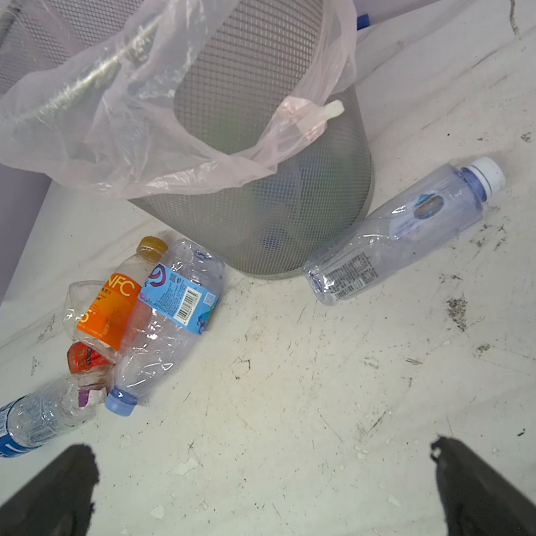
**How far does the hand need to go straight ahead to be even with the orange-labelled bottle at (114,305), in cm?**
28.7 cm

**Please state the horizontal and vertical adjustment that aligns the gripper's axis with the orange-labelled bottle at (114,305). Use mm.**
left by 165 mm and down by 150 mm

